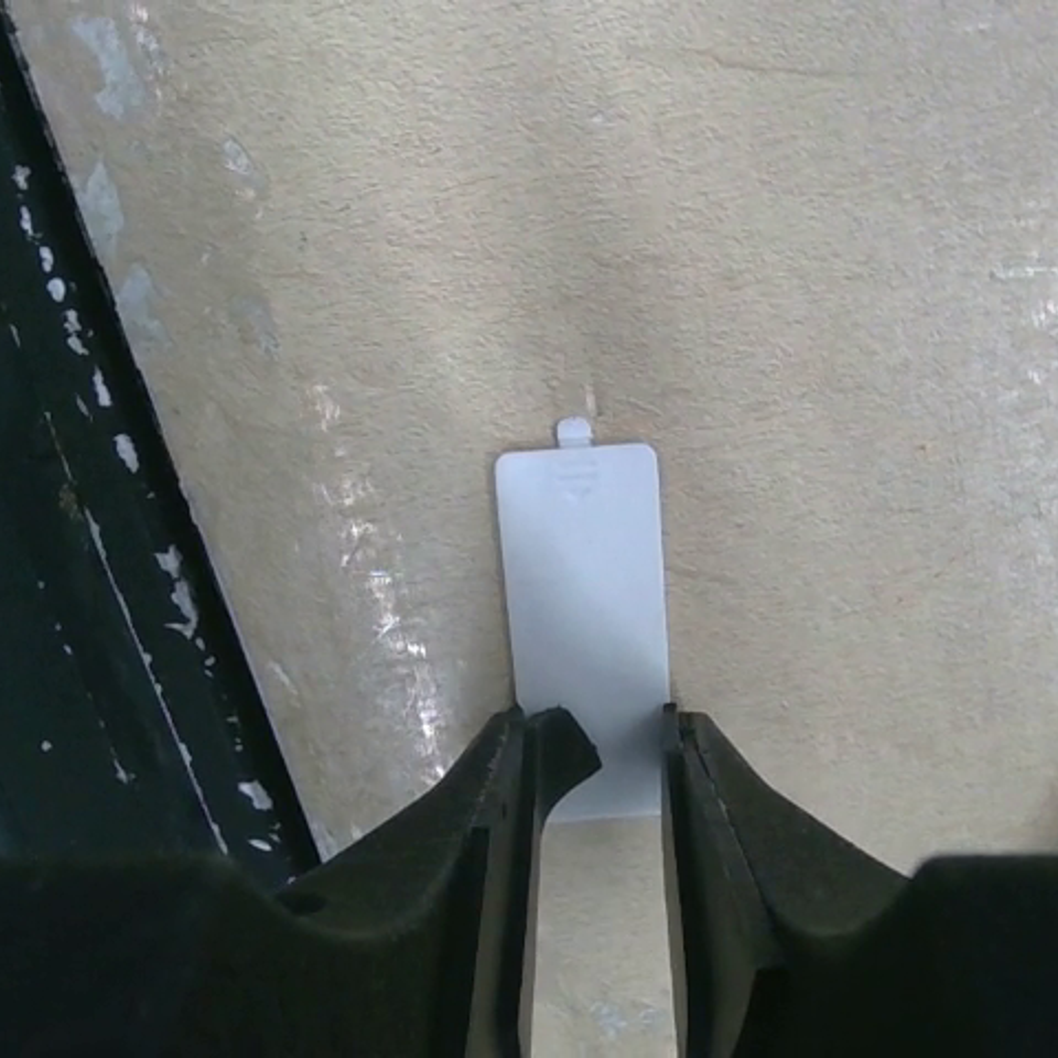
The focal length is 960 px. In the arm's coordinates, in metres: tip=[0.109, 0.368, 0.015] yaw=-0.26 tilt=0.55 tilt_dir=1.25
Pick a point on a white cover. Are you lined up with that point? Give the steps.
White cover: pixel (580, 571)
Spot straight below the gripper: (604, 701)
Gap right in the picture ≈ -0.003 m
Gap up in the picture ≈ 0.021 m
Picture right, in the arm's axes = (cos(yaw), sin(yaw)) = (cos(-0.26), sin(-0.26)) = (0.966, -0.257)
Picture up, in the arm's axes = (-sin(yaw), cos(yaw)) = (0.257, 0.966)
Move = gap right * picture right + gap up * picture up = -0.003 * (0.966, -0.257) + 0.021 * (0.257, 0.966) = (0.002, 0.021) m
Goal = tip + move = (0.109, 0.368) + (0.002, 0.021) = (0.111, 0.389) m
Length of the move = sqrt(0.002^2 + 0.021^2) = 0.021 m
Lined up (within 0.02 m)? 0.021 >= 0.02, so no
